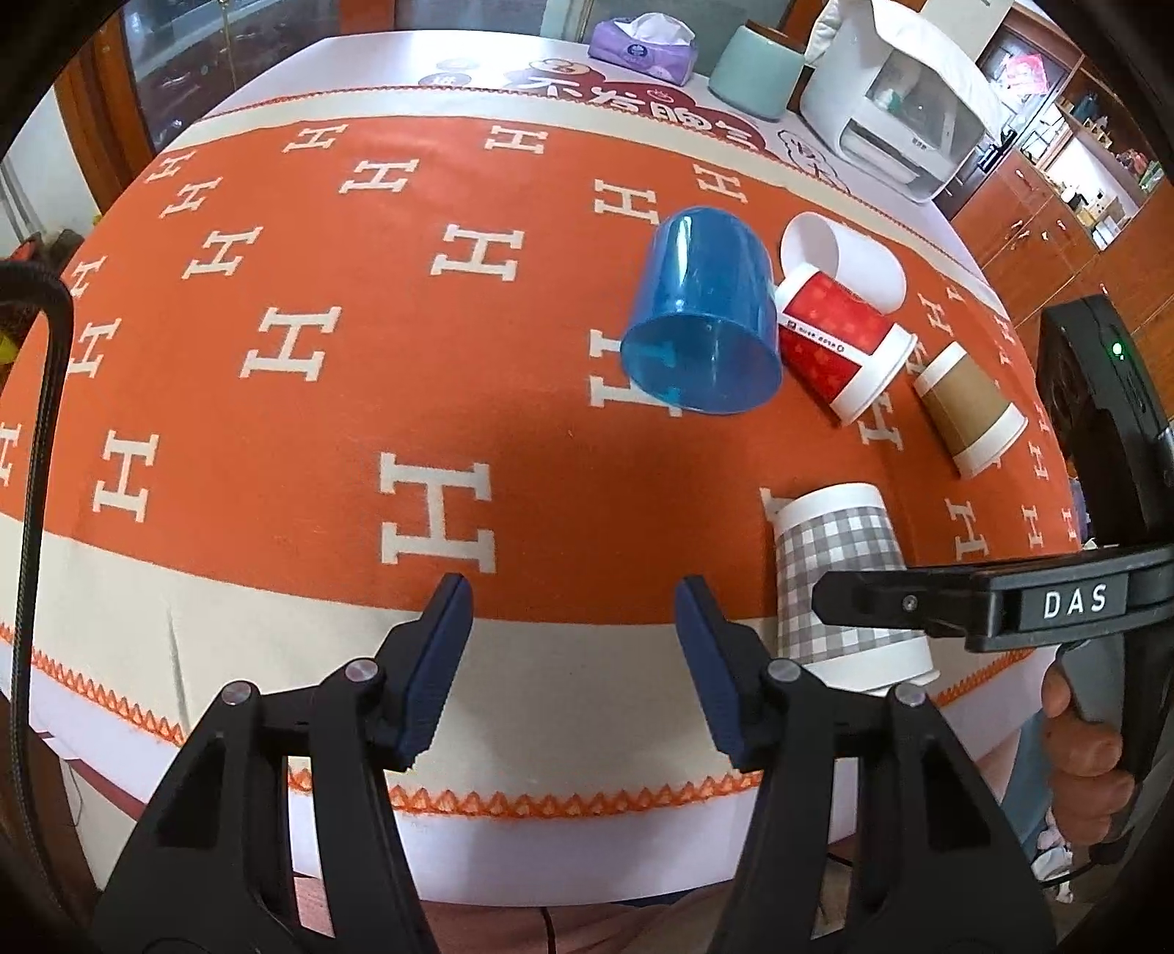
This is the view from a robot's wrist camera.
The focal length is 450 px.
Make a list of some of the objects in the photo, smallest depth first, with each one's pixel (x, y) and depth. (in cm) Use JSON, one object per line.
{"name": "gray checkered paper cup", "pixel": [847, 526], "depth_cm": 15.6}
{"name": "blue plastic cup", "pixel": [748, 359], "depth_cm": 18.5}
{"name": "orange tablecloth", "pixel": [335, 356], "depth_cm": 19.5}
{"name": "red paper cup", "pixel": [848, 352], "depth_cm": 20.3}
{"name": "white paper cup", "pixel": [862, 264], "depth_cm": 24.6}

